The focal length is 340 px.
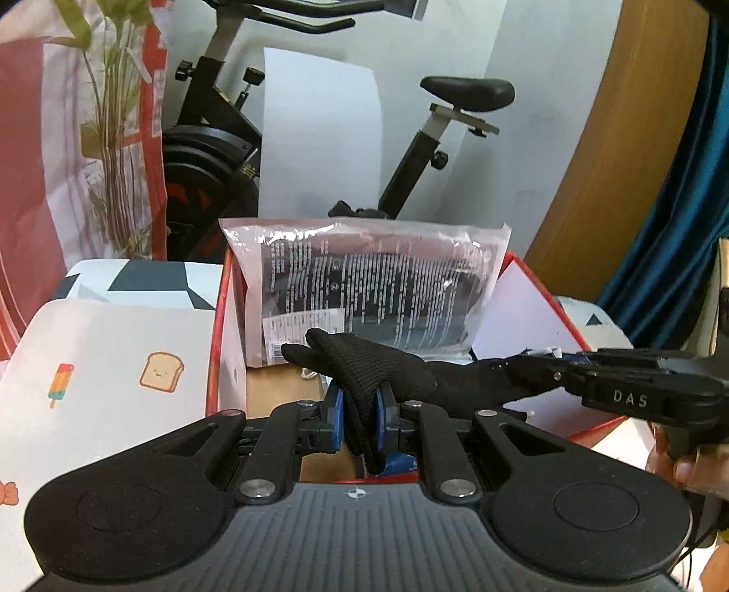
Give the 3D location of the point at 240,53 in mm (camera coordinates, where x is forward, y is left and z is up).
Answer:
(681, 322, 671)

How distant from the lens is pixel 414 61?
0.806 m

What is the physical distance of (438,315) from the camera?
304mm

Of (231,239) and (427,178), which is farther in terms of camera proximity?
(427,178)

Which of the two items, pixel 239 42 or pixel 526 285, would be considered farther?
pixel 239 42

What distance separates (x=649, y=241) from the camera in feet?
2.099

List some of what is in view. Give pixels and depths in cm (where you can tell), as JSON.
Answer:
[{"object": "black knit glove", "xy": [392, 371], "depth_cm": 14.0}, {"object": "white cloth", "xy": [114, 364], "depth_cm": 25.0}, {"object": "open red box", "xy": [218, 328], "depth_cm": 17.0}, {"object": "blue curtain", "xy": [675, 228]}, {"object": "white sheet", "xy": [319, 137], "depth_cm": 70.1}, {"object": "exercise bike", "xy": [411, 168], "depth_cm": 77.4}]

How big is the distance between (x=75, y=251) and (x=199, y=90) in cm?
46.9

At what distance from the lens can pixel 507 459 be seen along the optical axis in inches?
2.54

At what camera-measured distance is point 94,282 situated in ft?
1.035

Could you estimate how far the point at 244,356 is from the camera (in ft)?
0.845

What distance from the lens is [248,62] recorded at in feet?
2.303

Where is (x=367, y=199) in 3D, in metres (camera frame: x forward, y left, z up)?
(0.834, -0.015, 0.268)

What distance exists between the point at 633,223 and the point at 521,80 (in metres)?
0.471

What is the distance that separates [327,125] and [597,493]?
80.3cm

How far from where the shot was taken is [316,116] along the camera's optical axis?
0.679 meters

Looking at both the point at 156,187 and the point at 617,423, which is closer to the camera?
the point at 617,423

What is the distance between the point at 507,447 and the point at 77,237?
1.637 ft
